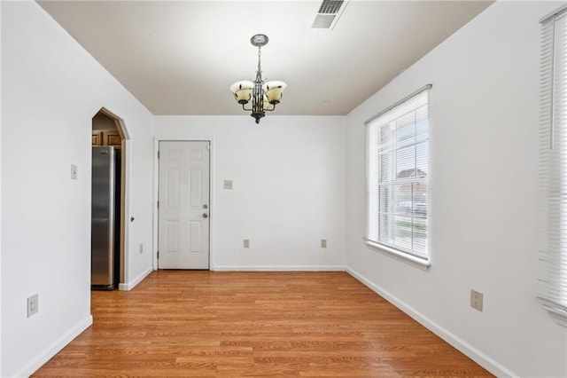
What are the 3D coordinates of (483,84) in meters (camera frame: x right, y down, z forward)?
(1.42, -0.74, 2.00)

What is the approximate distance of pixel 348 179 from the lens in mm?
4453

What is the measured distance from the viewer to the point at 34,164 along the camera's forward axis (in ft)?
6.23

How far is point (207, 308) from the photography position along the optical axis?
2969 mm

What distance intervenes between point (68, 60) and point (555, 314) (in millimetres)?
3687

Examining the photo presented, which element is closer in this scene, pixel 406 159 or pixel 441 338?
pixel 441 338

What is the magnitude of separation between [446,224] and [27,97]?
3.19 m

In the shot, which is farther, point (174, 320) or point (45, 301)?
point (174, 320)

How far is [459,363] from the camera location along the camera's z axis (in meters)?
2.01

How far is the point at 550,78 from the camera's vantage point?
5.12 ft

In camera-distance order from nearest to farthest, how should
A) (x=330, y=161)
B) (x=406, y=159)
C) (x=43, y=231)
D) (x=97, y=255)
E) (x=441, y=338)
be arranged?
(x=43, y=231) < (x=441, y=338) < (x=406, y=159) < (x=97, y=255) < (x=330, y=161)

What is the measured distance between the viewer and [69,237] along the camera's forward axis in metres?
2.29

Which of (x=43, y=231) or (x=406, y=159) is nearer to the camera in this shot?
(x=43, y=231)

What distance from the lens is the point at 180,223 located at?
448 cm

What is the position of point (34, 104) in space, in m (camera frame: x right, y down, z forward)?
(-1.68, -0.57, 1.91)

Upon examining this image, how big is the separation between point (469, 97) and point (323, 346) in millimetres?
2215

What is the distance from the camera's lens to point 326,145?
181 inches

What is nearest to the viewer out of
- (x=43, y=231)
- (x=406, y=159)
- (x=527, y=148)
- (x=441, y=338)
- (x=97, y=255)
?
(x=527, y=148)

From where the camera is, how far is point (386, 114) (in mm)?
3326

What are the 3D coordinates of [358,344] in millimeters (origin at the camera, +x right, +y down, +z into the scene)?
(602, 1249, 2268)

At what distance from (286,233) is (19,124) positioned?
3.44 meters

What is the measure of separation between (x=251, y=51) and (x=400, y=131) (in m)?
1.77

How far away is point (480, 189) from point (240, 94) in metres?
1.95
